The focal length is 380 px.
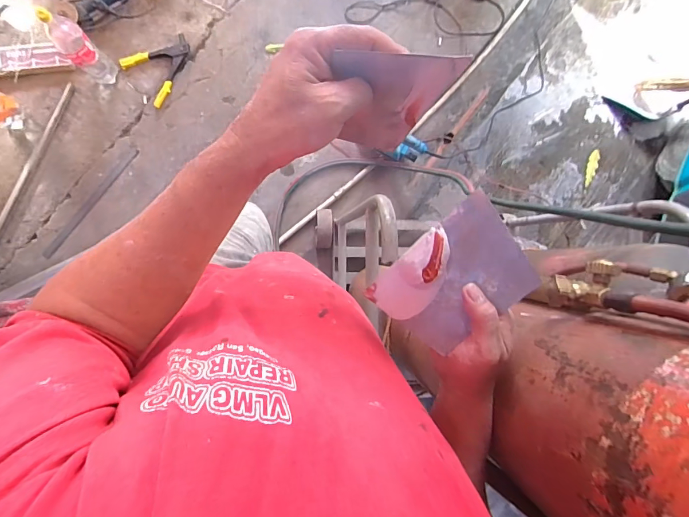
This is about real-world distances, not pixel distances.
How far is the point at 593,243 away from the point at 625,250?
145.2 centimetres

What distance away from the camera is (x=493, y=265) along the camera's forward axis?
0.353 meters

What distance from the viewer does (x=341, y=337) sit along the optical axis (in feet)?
1.232

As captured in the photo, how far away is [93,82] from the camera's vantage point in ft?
4.597

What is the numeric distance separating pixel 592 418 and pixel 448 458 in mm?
108

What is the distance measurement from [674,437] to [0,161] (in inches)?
73.96

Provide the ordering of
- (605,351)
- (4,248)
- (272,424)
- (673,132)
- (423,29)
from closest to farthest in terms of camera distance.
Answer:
(272,424), (605,351), (4,248), (423,29), (673,132)

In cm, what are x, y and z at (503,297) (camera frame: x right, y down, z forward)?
(14.3, 3.5, 35.4)

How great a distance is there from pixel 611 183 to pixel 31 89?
2.520 metres

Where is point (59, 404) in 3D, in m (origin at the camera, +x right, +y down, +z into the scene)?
(-0.154, 0.079, 0.203)

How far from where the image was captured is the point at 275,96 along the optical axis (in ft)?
0.867

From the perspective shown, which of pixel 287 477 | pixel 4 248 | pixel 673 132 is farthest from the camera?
pixel 673 132

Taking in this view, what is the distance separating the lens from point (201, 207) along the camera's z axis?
28.4 centimetres

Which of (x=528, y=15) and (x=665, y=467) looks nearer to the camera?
(x=665, y=467)

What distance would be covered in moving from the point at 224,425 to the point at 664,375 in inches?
10.93

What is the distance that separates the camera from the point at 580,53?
6.437 feet

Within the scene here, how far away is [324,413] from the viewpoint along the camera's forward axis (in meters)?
0.251

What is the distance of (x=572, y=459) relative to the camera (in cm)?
28.4

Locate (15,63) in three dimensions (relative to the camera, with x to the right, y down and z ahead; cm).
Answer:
(-119.1, -70.3, 135.0)

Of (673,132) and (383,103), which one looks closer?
(383,103)

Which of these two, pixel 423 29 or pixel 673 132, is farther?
pixel 673 132

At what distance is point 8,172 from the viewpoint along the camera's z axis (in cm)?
135.8

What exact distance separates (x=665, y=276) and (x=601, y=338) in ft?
0.927
